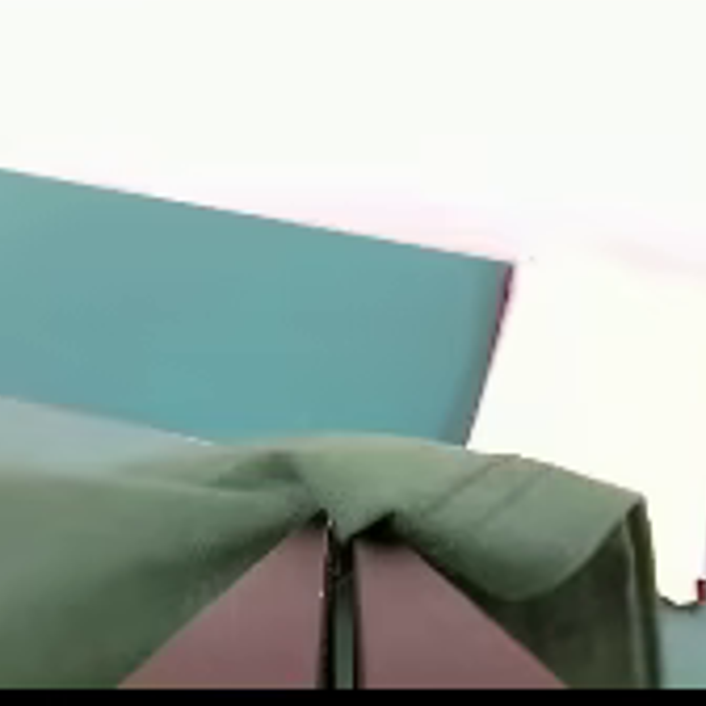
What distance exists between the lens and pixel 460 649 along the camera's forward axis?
113mm

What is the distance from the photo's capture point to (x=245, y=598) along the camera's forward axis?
127 millimetres

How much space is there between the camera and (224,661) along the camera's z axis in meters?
0.108

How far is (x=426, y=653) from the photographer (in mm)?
112
